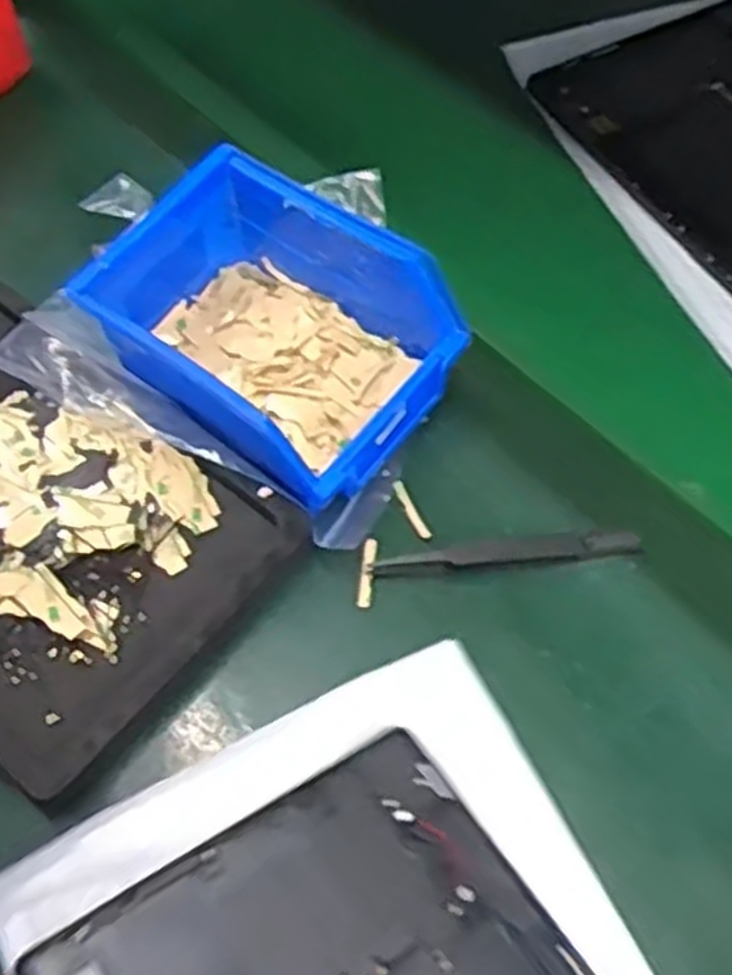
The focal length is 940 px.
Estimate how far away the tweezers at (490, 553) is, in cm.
38.5
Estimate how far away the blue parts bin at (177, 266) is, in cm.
41.9
